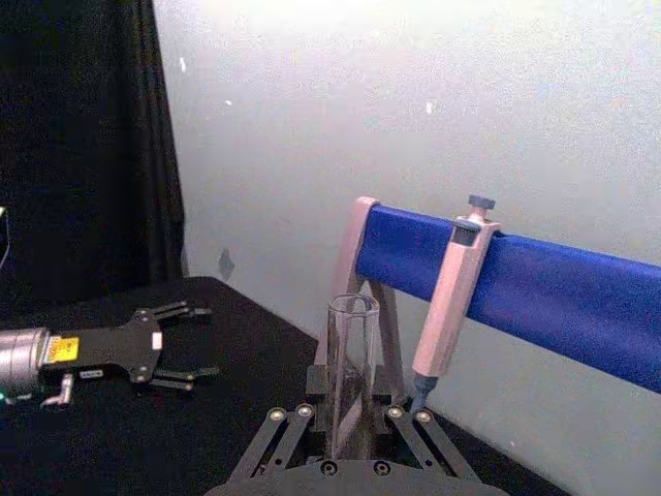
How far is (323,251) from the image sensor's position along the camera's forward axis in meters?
0.630

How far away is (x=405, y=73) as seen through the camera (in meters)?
0.458

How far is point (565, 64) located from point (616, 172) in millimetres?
100

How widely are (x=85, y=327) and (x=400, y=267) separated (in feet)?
1.957

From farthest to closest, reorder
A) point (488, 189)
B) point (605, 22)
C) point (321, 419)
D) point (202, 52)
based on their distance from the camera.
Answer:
point (202, 52)
point (488, 189)
point (605, 22)
point (321, 419)

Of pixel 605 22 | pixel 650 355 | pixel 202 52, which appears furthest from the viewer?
pixel 202 52

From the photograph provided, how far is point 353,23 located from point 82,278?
31.18 inches

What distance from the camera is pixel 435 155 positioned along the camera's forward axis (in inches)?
17.77

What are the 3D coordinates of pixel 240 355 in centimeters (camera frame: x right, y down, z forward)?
(-13.4, 16.4, 61.7)

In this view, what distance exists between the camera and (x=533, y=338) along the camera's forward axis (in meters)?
0.273

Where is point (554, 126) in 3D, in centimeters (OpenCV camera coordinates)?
(20.0, -10.8, 35.7)

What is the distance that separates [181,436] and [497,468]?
34.4 centimetres

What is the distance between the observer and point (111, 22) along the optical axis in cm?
84.5

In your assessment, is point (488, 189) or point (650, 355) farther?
point (488, 189)

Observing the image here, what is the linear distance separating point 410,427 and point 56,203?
0.936 meters

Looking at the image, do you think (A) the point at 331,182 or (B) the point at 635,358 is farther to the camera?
(A) the point at 331,182

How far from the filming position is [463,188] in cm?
43.4

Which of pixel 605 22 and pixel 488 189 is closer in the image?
pixel 605 22

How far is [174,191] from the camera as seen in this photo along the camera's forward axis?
0.959m

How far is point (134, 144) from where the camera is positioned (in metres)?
0.920

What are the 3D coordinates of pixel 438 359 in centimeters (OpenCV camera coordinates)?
(8.1, 8.1, 29.7)

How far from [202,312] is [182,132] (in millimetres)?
600

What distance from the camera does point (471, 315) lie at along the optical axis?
0.306 meters
